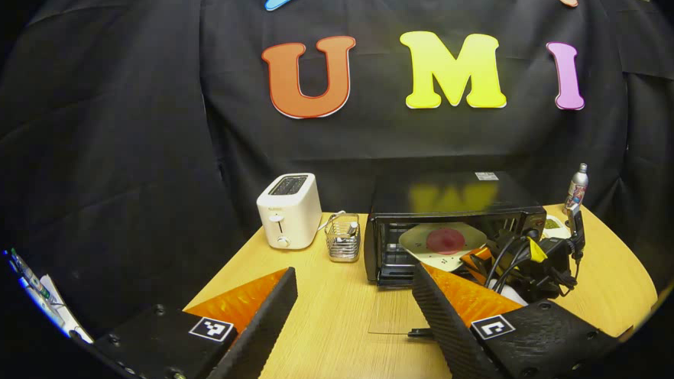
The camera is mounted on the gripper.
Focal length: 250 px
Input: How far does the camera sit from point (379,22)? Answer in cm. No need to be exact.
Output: 57 cm
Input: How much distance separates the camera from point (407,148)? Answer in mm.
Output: 691 mm
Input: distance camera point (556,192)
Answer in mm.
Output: 631 mm
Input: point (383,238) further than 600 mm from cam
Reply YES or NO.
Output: NO
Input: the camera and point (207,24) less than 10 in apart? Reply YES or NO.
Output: NO
